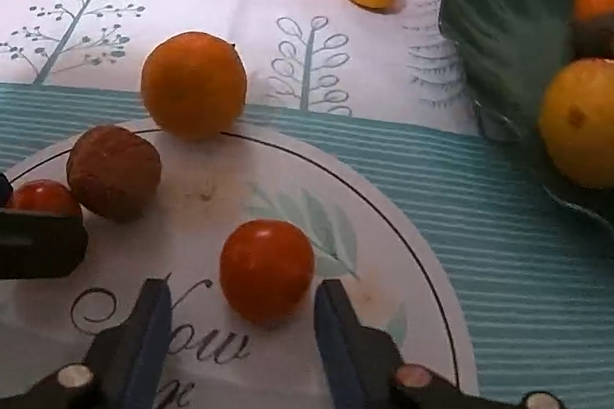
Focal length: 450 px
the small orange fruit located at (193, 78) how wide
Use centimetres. For the small orange fruit located at (193, 78), the width is 3.8 cm.
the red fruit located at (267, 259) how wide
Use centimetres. For the red fruit located at (267, 259), the width is 2.6 cm.
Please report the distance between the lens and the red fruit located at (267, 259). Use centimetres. Measured from the camera, the red fruit located at (267, 259) is 12.0 cm away.
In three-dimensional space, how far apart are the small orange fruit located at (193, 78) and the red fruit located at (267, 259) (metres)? The estimated distance from the red fruit located at (267, 259) to the small orange fruit located at (193, 78) is 0.067 m.
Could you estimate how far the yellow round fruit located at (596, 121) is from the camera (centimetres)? The distance between the lens and the yellow round fruit located at (596, 121) is 12.4 cm.
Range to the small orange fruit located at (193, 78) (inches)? Measured from the camera, the small orange fruit located at (193, 78) is 5.9 in away.
